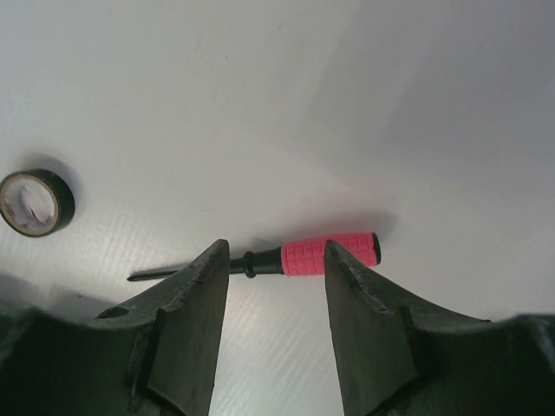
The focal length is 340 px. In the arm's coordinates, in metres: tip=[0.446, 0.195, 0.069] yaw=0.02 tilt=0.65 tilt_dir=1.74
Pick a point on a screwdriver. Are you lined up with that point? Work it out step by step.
Screwdriver: at (312, 256)
Where the gripper would land, going straight down: (286, 212)
Error right in the image ~ 0.016 m
Error up in the image ~ -0.020 m
Image right, in the arm's axes = (cos(yaw), sin(yaw)) = (cos(0.02), sin(0.02)) = (1.000, 0.020)
Image up, in the arm's axes = (-sin(yaw), cos(yaw)) = (-0.020, 1.000)
Move = error right * image right + error up * image up = 0.016 * (1.000, 0.020) + (-0.020) * (-0.020, 1.000) = (0.016, -0.020) m
Goal = tip + move = (0.446, 0.195) + (0.016, -0.020) = (0.462, 0.175) m
Length of the move = sqrt(0.016**2 + (-0.020)**2) = 0.026 m
Lined up (within 0.02 m)? 0.026 >= 0.02, so no
